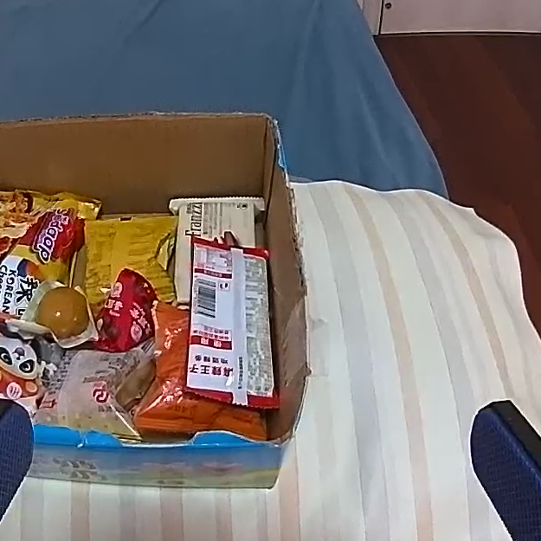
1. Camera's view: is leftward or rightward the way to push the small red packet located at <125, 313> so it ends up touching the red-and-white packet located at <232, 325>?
Rightward
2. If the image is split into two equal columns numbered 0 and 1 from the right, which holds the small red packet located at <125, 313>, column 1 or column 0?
Column 1
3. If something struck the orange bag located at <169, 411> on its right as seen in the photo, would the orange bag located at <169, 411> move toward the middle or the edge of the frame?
The edge
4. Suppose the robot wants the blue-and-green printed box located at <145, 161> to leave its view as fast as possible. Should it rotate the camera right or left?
Right
